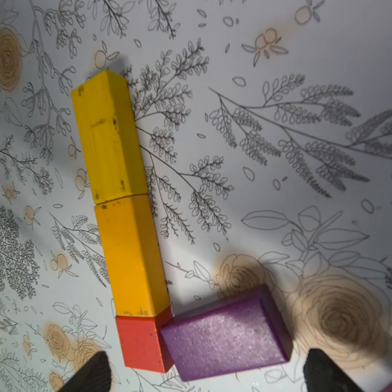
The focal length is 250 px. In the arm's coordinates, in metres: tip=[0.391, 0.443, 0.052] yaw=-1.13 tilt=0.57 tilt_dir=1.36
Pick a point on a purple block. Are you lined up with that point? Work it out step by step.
Purple block: pixel (227, 336)
Where the gripper would land: (226, 337)
Offset right in the picture ≈ 0.000 m
Offset up in the picture ≈ 0.001 m
Picture right, in the arm's axes = (cos(yaw), sin(yaw)) = (cos(-1.13), sin(-1.13)) = (0.427, -0.904)
Picture up, in the arm's axes = (-sin(yaw), cos(yaw)) = (0.904, 0.427)
Move = offset right × picture right + offset up × picture up = 0.000 × (0.427, -0.904) + 0.001 × (0.904, 0.427) = (0.001, 0.000) m
Target = tip + move = (0.391, 0.443) + (0.001, 0.000) = (0.392, 0.443) m
Distance to move = √(0.001² + 0.000²) = 0.001 m
Lined up (within 0.02 m)? 0.001 < 0.02, so yes
